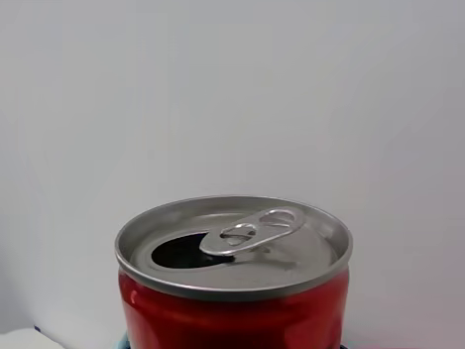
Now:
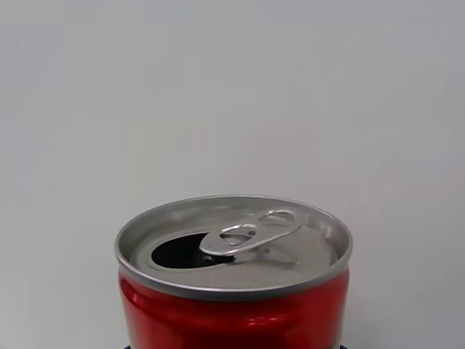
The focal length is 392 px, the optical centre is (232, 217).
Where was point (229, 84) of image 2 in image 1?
[189, 124]
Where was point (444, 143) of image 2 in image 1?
[270, 129]
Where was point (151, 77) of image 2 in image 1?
[155, 129]
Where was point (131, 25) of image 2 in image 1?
[143, 106]
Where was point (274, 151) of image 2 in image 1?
[211, 150]
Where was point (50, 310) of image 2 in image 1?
[109, 293]
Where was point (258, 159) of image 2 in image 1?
[206, 156]
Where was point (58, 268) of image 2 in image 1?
[113, 257]
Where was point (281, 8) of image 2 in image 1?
[203, 88]
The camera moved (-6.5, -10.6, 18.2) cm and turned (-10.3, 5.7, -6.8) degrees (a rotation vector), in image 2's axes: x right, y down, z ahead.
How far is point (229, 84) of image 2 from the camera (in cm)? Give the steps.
Same point in image 1: (189, 124)
Lens distortion: small
Corrected for the turn = (189, 124) rotated by (10.3, -5.7, 6.8) degrees = (162, 36)
Parallax in x = 162 − 229 = -67 px
Pixels from centre = 162 − 232 = -70 px
Depth = (focal length × move right − pixels from centre × move ahead) ÷ parallax = (392 × (-6.5) − (-70) × 18.2) ÷ (-67) = (-2548 − (-1274)) ÷ (-67) = -1274 ÷ (-67) = 19.0 cm
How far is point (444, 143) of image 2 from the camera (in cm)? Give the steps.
Same point in image 1: (270, 129)
Lens distortion: small
Corrected for the turn = (270, 129) rotated by (10.3, -5.7, 6.8) degrees = (247, 55)
Parallax in x = 247 − 444 = -197 px
Pixels from centre = 247 − 232 = 15 px
Depth = (focal length × move right − pixels from centre × move ahead) ÷ parallax = (392 × (-6.5) − 15 × 18.2) ÷ (-197) = (-2548 − 273) ÷ (-197) = -2821 ÷ (-197) = 14.3 cm
